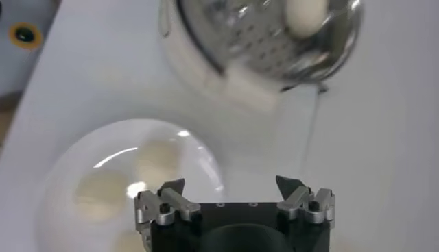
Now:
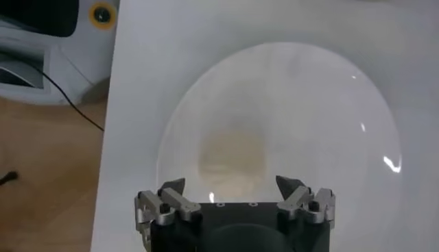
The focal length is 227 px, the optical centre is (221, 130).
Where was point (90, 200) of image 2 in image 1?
out of view
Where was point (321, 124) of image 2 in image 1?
[172, 174]
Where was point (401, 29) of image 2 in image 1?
[235, 118]
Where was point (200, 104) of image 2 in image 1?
[82, 152]
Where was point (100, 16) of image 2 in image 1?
[22, 36]
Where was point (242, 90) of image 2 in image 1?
[117, 145]
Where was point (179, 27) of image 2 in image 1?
[78, 96]
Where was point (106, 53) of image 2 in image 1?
[20, 70]
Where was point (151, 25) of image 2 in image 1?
[56, 91]
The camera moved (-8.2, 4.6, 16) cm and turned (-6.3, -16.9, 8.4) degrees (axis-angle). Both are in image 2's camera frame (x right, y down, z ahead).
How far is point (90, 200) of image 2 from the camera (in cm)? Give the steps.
In image 1: out of view, so can't triangulate
Depth by eye ≈ 95.9 cm
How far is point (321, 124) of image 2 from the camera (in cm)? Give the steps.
In image 1: (172, 174)
Lens distortion: small
With the camera's turn undone = (172, 174) rotated by (6.3, 16.9, -8.4) degrees = (245, 150)
Parallax in x = 245 - 321 = -76 px
Pixels from centre = 245 - 221 = 24 px
Depth = (focal length × move right - pixels from centre × move ahead) / parallax = (227 × (-8.2) - 24 × 16) / (-76) = (-1861.4 - 384) / (-76) = -2245.4 / (-76) = 29.5 cm
